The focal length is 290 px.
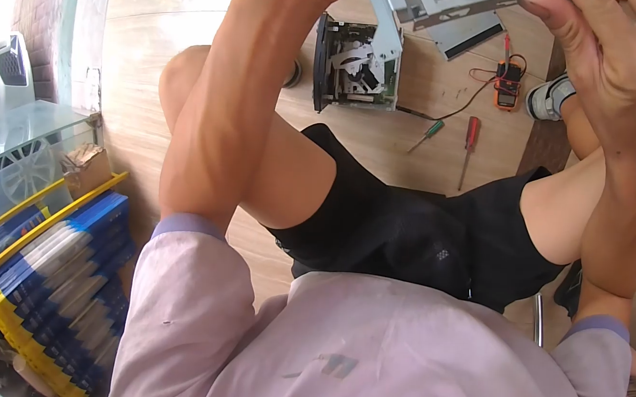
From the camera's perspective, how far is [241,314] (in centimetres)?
23.8

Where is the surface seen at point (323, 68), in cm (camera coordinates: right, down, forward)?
(0.9, -27.2, 57.4)

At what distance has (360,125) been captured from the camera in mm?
682

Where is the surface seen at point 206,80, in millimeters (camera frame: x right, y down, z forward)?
(-81, -82, 186)

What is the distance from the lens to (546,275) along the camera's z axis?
1.192ft

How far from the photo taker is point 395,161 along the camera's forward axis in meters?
0.717

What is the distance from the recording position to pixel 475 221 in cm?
39.0

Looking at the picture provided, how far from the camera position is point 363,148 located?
716mm

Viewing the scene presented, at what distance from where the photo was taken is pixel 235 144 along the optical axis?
0.215m

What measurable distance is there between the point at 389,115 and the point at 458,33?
0.859 feet

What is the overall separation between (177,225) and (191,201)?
0.088 ft

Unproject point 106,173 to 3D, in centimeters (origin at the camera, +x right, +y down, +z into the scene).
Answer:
(-79.2, -7.3, 88.3)

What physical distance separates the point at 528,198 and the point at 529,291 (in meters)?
0.183

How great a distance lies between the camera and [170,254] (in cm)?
21.5

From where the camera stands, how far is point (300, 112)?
69.4 cm
